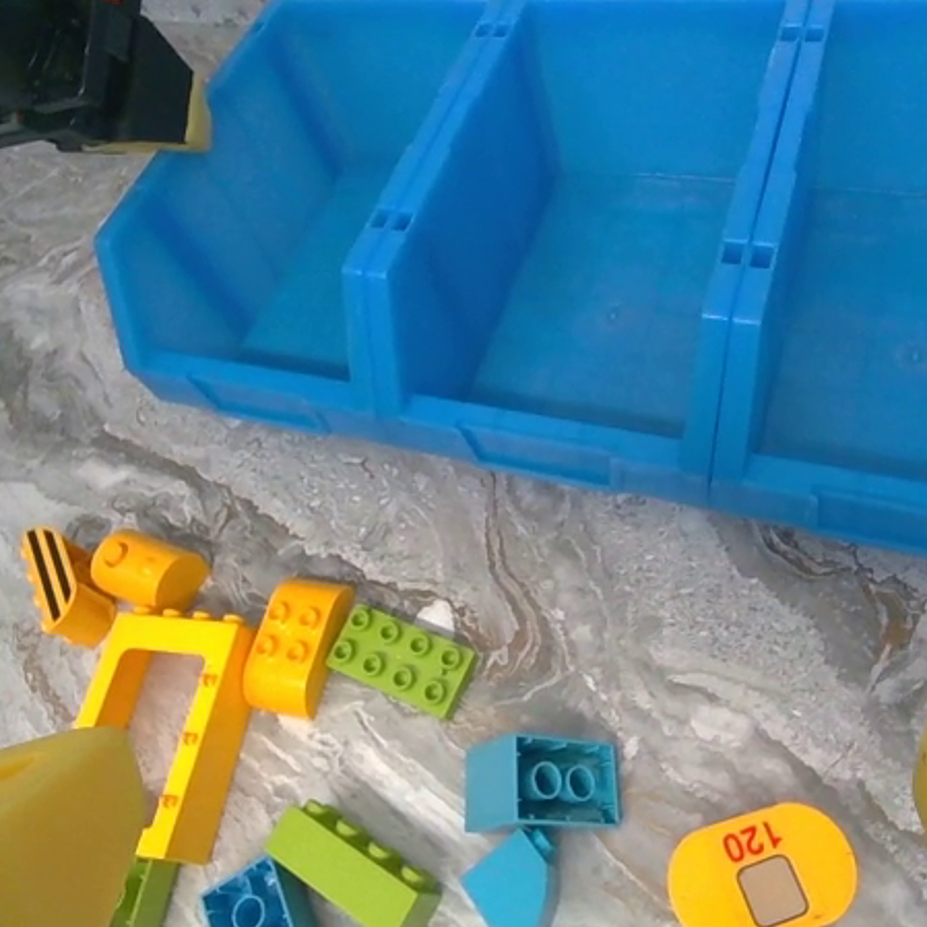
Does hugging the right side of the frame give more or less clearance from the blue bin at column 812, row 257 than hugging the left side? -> Less.
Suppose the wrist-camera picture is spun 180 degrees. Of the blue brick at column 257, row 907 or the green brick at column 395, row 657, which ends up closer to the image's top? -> The blue brick.
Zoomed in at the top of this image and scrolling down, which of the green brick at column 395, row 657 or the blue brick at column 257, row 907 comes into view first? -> The green brick.
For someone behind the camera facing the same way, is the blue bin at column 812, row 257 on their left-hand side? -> No.
